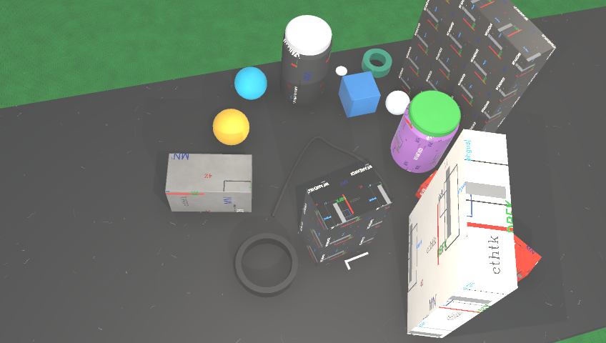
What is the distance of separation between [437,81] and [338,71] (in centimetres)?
19.6

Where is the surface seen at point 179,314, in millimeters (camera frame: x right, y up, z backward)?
(-180, -207, -798)

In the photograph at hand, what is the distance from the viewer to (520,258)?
0.837 metres

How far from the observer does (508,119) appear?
3.290 feet

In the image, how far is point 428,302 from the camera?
71.6 cm

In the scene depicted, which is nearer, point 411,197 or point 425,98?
point 425,98

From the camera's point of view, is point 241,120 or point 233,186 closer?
point 233,186

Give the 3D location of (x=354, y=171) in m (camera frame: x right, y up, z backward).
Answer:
(0.069, 0.000, -0.746)

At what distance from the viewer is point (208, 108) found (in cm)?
96.6

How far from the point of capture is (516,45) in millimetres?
727

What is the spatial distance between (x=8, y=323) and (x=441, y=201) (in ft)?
2.043

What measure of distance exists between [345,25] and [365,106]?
1.331 m

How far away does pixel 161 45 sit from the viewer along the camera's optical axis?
2.087m

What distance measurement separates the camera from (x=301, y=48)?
852 millimetres

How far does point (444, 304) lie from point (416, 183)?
0.307m

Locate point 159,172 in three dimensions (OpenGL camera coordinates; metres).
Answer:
(-0.234, -0.002, -0.901)

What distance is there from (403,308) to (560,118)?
0.481 metres

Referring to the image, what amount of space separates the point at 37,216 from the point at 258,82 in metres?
0.410

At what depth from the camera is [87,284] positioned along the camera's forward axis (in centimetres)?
80.8

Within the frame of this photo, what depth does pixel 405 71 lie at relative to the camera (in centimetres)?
98.1

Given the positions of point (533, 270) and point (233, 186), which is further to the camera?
point (533, 270)
